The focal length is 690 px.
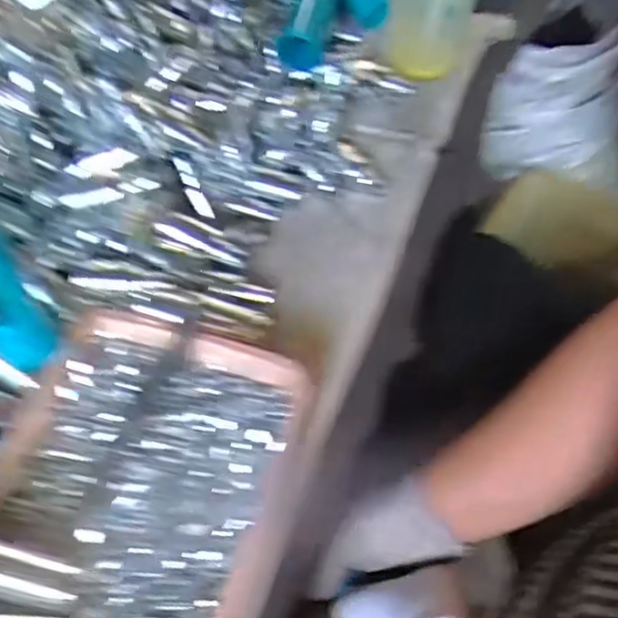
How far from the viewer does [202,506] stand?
352 millimetres

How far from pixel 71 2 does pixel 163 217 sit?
147 mm

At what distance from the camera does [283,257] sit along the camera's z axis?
1.521 ft

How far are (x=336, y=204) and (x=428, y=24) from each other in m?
0.175

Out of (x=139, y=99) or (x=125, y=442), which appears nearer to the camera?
(x=125, y=442)

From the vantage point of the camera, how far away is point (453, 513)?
17.58 inches

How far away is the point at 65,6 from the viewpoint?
17.51 inches

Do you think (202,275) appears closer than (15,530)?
No

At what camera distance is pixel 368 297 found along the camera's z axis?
45.8cm

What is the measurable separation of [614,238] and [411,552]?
2.017ft

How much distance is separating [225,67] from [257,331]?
21.0 cm

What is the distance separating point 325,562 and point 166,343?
0.676 feet

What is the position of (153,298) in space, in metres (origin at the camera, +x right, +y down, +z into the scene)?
(-0.088, -0.005, 0.399)

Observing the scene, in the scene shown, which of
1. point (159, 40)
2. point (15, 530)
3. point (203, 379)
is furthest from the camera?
point (159, 40)

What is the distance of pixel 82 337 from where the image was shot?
0.388 m

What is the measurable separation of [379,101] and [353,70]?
0.030 m

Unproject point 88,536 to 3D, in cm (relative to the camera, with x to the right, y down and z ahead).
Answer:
(-10.9, 11.3, 34.0)

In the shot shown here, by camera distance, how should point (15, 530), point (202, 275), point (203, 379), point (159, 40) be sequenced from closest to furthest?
point (15, 530) → point (203, 379) → point (202, 275) → point (159, 40)

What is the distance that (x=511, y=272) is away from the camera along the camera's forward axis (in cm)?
58.9

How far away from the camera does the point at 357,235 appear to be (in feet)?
1.590

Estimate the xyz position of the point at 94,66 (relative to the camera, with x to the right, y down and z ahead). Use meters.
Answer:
(-0.130, -0.146, 0.440)

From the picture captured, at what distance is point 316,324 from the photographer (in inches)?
17.09

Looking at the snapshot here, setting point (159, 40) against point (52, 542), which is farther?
point (159, 40)
